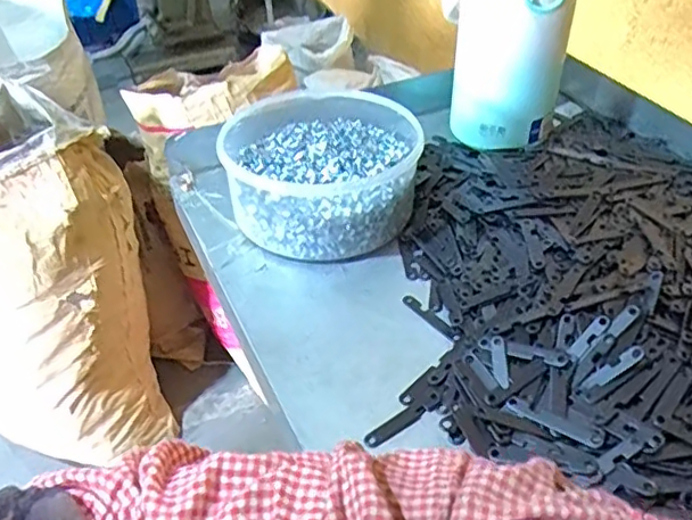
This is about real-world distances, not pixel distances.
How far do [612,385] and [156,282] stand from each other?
1.280m

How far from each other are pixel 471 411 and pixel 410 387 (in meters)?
0.041

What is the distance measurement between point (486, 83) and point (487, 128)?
38 mm

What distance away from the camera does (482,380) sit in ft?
1.225

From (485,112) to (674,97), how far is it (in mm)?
1089

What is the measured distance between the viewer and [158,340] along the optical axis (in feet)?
4.939

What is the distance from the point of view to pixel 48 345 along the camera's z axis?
45.67 inches

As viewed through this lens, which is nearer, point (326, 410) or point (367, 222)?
point (326, 410)

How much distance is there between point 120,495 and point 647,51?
5.026 feet

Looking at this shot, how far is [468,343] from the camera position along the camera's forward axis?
15.80 inches

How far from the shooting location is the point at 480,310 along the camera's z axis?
423mm

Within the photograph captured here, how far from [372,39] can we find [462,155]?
2326 mm

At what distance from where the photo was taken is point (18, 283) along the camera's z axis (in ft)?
3.627

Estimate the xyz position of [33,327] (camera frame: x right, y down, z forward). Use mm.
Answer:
(-536, 115, 1140)

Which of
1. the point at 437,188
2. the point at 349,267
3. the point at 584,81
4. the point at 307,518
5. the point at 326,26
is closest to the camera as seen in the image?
the point at 307,518

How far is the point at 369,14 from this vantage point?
2.743 metres

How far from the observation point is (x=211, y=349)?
4.986ft

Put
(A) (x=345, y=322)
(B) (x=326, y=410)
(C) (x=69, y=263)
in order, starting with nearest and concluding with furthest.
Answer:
(B) (x=326, y=410) → (A) (x=345, y=322) → (C) (x=69, y=263)

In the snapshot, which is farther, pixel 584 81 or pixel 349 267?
pixel 584 81

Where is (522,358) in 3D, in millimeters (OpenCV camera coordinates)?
(101, 57, 381)

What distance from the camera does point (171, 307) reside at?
4.955 ft

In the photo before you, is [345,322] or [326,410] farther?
[345,322]

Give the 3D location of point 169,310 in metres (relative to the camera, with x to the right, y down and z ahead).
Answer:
(-0.402, 0.114, 1.510)
